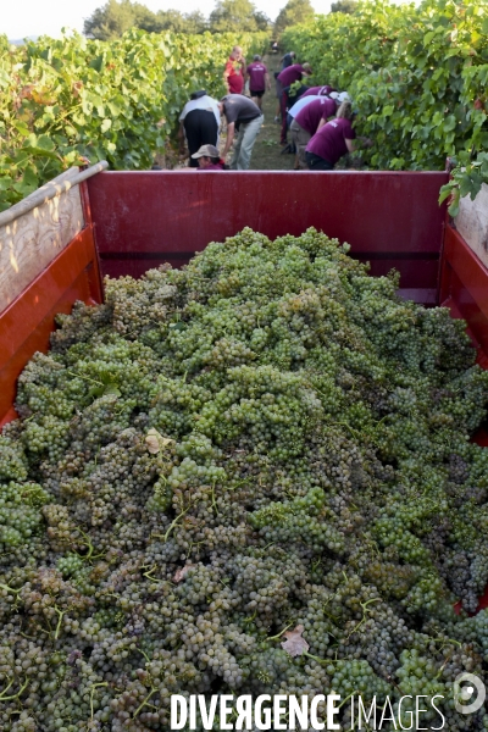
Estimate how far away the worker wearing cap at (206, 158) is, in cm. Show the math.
Edge pixels: (191, 155), (226, 168)
True span ≈ 37.6 cm
Span in pixels = √((226 − 191)² + (168 − 155)²) = 37 px
Focal length ≈ 620 px
Depth = focal length × true span / span in pixels = 620 × 37.6 / 37 = 630.1 cm
